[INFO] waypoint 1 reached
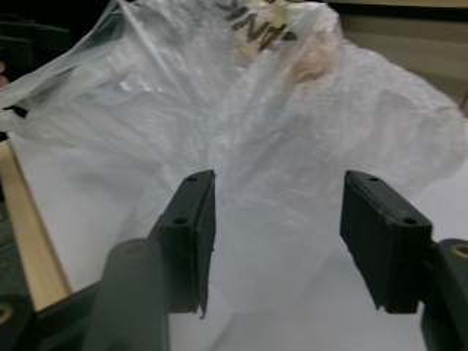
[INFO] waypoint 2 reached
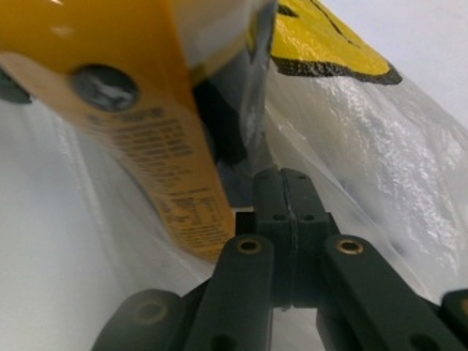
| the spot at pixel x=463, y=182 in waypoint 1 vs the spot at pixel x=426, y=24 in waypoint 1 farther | the spot at pixel x=426, y=24 in waypoint 1 |
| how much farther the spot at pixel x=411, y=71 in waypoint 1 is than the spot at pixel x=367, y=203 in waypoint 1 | 133.9 cm |
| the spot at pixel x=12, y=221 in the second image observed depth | 18.2 cm |
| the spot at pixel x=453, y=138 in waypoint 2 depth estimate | 17.2 cm |
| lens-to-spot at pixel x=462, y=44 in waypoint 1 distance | 123.5 cm |
